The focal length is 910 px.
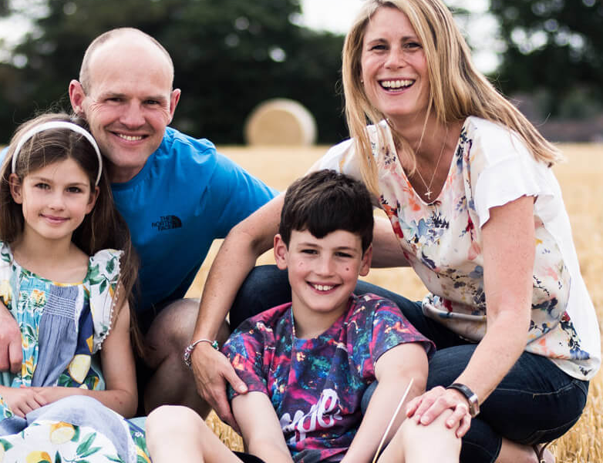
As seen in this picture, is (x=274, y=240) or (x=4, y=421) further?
(x=274, y=240)

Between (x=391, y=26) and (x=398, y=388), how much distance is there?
3.62ft

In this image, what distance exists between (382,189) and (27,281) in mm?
1219

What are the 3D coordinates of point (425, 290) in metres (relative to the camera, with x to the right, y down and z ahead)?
(0.81, 0.39, 6.02)

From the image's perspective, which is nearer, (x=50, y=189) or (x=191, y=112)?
(x=50, y=189)

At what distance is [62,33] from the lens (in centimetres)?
4280

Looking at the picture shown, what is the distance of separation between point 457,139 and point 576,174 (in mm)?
12746

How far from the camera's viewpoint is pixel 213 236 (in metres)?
3.62

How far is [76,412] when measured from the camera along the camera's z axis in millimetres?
2553

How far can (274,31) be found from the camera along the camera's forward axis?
148 ft

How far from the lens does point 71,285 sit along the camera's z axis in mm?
3030

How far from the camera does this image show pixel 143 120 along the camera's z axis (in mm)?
3166

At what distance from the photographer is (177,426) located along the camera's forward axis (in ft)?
7.90

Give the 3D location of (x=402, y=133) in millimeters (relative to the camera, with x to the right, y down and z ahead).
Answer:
(325, -315, 2953)

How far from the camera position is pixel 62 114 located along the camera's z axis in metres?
3.17

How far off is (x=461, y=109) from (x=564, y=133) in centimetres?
5915

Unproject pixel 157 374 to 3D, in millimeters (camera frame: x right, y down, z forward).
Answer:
(-536, 532, 3379)

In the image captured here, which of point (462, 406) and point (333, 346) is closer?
point (462, 406)

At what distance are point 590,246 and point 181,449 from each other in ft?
17.9

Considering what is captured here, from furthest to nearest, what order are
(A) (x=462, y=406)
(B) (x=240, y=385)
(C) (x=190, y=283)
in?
(C) (x=190, y=283) → (B) (x=240, y=385) → (A) (x=462, y=406)

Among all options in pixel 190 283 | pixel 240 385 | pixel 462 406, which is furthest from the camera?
pixel 190 283

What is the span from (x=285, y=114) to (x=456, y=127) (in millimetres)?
30813

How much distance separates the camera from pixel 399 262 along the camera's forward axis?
3514 millimetres
